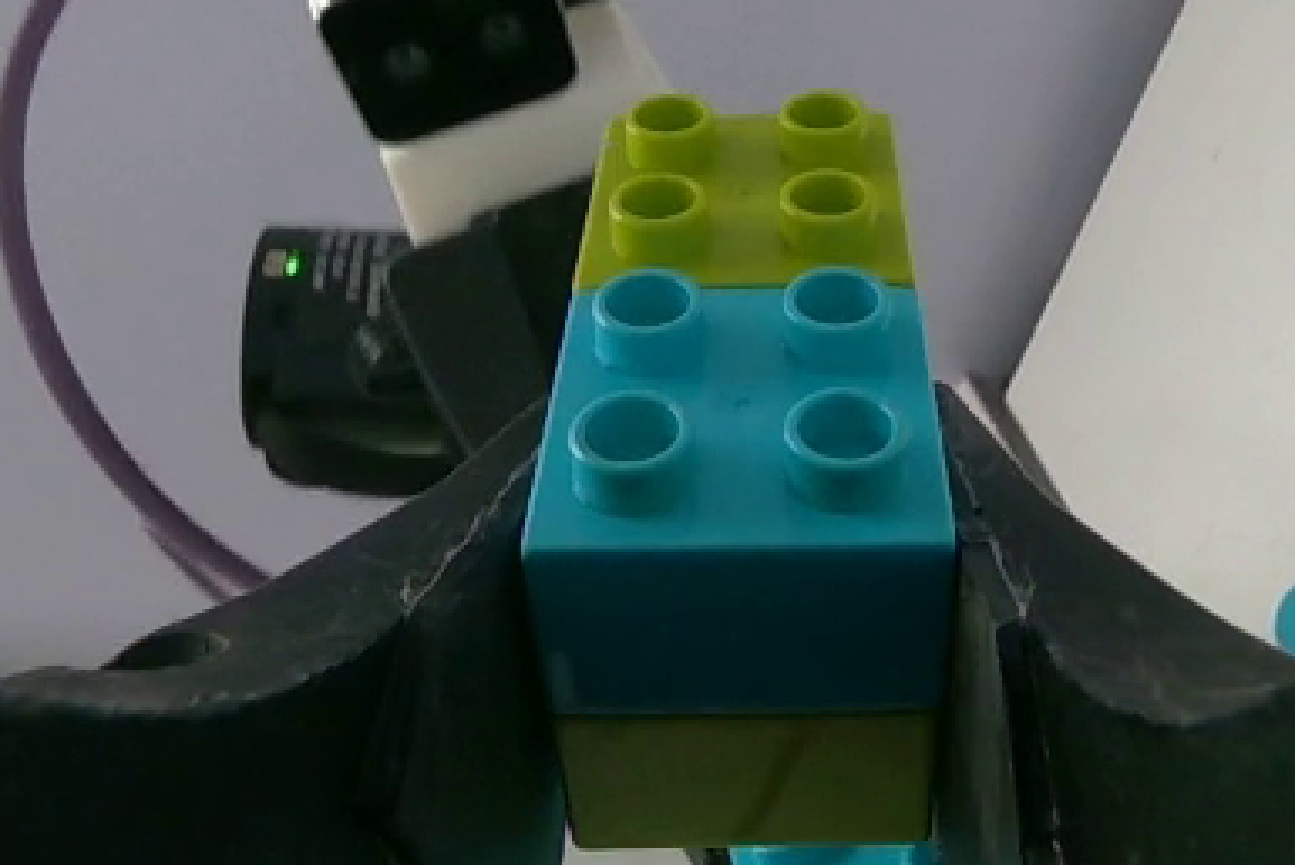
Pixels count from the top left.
is the cyan lego @ [738, 520] narrow enough for a gripper opening of 70 mm?

Yes.

In image coordinates, must the yellow-green lego @ [738, 200] move up or down to reach the cyan lego @ [738, 520]?

down

